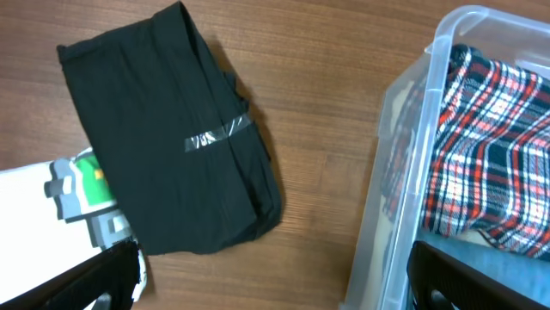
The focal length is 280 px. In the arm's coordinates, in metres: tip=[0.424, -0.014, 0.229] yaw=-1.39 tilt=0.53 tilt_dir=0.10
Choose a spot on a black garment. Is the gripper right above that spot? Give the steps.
Black garment: at (171, 138)
Spot straight below the gripper: (266, 201)
Offset right in the picture ≈ -0.098 m
Offset up in the picture ≈ 0.066 m
Picture right, in the arm's axes = (cos(yaw), sin(yaw)) = (cos(-1.39), sin(-1.39)) = (0.180, -0.984)
Picture up, in the arm's axes = (-sin(yaw), cos(yaw)) = (0.984, 0.180)
Move = offset right × picture right + offset up × picture up = -0.098 × (0.180, -0.984) + 0.066 × (0.984, 0.180) = (0.047, 0.108) m
Target = tip + move = (0.424, -0.014) + (0.047, 0.108) = (0.471, 0.094) m
Distance to move = √(0.047² + 0.108²) = 0.118 m
Lined up (within 0.02 m)? 0.118 ≥ 0.02, so no
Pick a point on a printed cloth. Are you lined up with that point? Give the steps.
Printed cloth: at (77, 185)
Spot straight below the gripper: (266, 201)
Offset right in the picture ≈ -0.198 m
Offset up in the picture ≈ 0.016 m
Picture right, in the arm's axes = (cos(yaw), sin(yaw)) = (cos(-1.39), sin(-1.39)) = (0.180, -0.984)
Picture up, in the arm's axes = (-sin(yaw), cos(yaw)) = (0.984, 0.180)
Move = offset right × picture right + offset up × picture up = -0.198 × (0.180, -0.984) + 0.016 × (0.984, 0.180) = (-0.020, 0.198) m
Target = tip + move = (0.424, -0.014) + (-0.020, 0.198) = (0.404, 0.184) m
Distance to move = √((-0.020)² + 0.198²) = 0.199 m
Lined up (within 0.02 m)? 0.199 ≥ 0.02, so no
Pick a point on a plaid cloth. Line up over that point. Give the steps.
Plaid cloth: at (490, 164)
Spot straight below the gripper: (266, 201)
Offset right in the picture ≈ 0.215 m
Offset up in the picture ≈ 0.040 m
Picture right, in the arm's axes = (cos(yaw), sin(yaw)) = (cos(-1.39), sin(-1.39)) = (0.180, -0.984)
Picture up, in the arm's axes = (-sin(yaw), cos(yaw)) = (0.984, 0.180)
Move = offset right × picture right + offset up × picture up = 0.215 × (0.180, -0.984) + 0.040 × (0.984, 0.180) = (0.078, -0.204) m
Target = tip + move = (0.424, -0.014) + (0.078, -0.204) = (0.502, -0.218) m
Distance to move = √(0.078² + (-0.204)²) = 0.218 m
Already lined up (within 0.02 m)? 0.218 ≥ 0.02, so no
